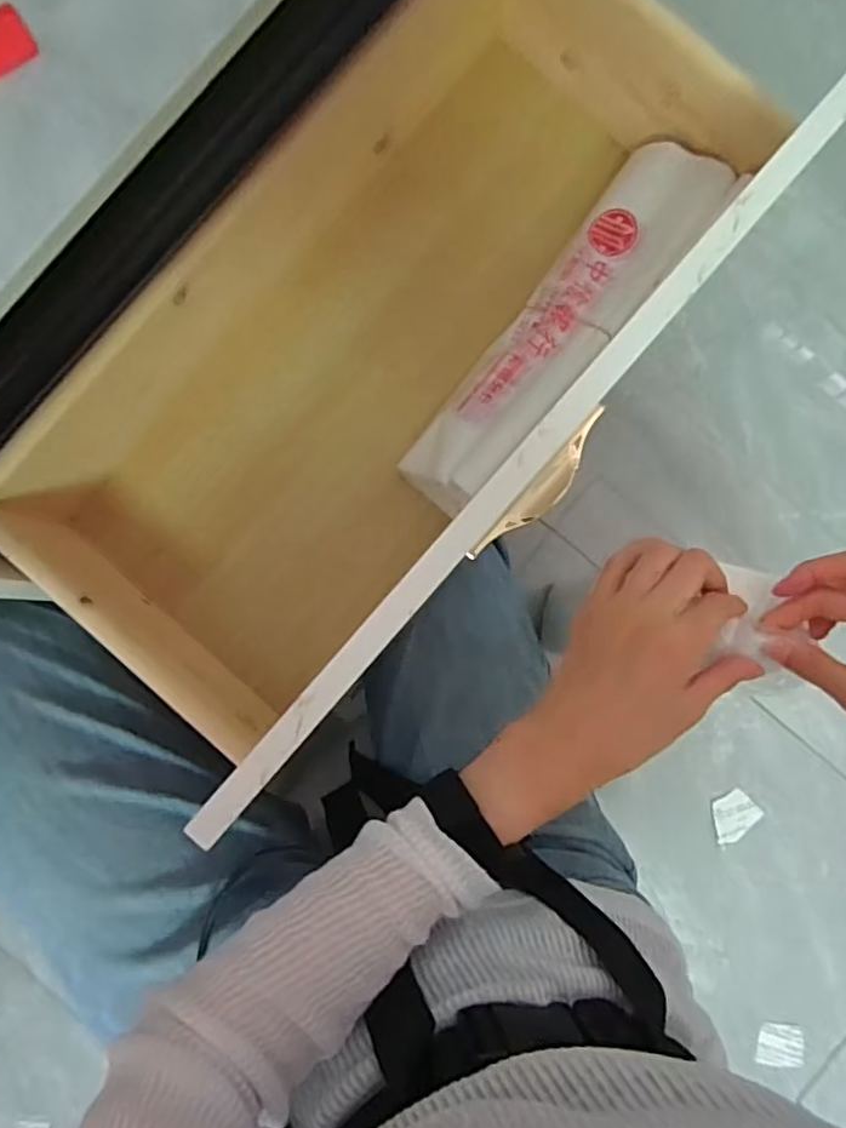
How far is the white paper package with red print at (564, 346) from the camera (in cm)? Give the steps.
Edges: (700, 154), (425, 496)
Physical size ≈ 30.5 cm
Apparent size = √((700 − 425)² + (496 − 154)²) = 439 px
Focal length ≈ 680 px
Distance = focal length × physical size ÷ apparent size = 680 × 30.5 ÷ 439 = 47.2 cm
